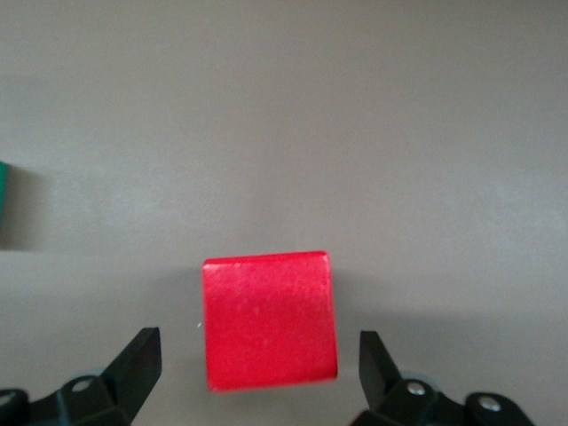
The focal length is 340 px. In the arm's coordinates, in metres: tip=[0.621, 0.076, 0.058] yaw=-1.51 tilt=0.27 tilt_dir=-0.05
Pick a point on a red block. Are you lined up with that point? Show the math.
Red block: pixel (269, 319)
Spot straight below the gripper: (263, 339)
Offset right in the image ≈ 0.003 m
Offset up in the image ≈ 0.014 m
Image right, in the arm's axes = (cos(yaw), sin(yaw)) = (cos(-1.51), sin(-1.51)) = (0.061, -0.998)
Image up, in the arm's axes = (-sin(yaw), cos(yaw)) = (0.998, 0.061)
Move = offset right · image right + offset up · image up = 0.003 · (0.061, -0.998) + 0.014 · (0.998, 0.061) = (0.014, -0.002) m
Goal = tip + move = (0.621, 0.076) + (0.014, -0.002) = (0.635, 0.074) m
Distance to move = √(0.014² + (-0.002)²) = 0.014 m
Lined up (within 0.02 m)? 0.014 < 0.02, so yes
